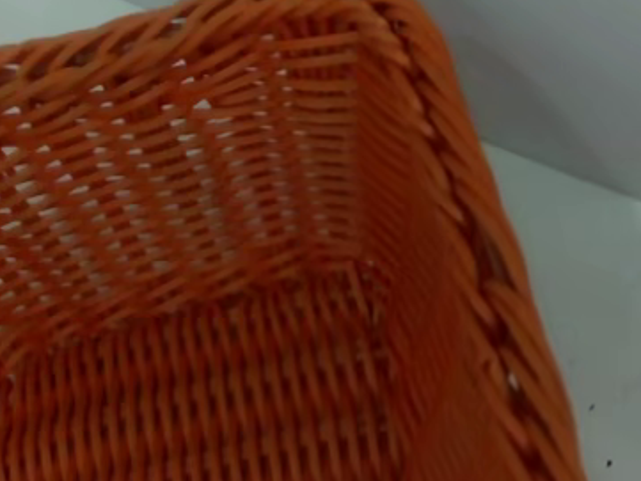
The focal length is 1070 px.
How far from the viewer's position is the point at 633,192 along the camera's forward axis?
31.3 cm

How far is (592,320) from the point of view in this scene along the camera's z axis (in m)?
0.305

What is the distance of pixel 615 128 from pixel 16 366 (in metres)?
0.204

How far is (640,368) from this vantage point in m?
0.294

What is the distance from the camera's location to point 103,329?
35.5 centimetres

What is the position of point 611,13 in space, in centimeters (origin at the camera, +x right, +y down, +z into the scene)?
(6.8, -5.3, 25.1)

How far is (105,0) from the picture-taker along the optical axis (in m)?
0.421

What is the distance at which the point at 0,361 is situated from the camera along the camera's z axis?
1.168ft

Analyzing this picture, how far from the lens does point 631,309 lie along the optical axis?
303 mm

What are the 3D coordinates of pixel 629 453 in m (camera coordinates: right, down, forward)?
(0.083, 0.057, 0.285)

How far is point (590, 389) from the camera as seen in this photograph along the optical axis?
0.295m

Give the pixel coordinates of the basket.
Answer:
(182, 451)
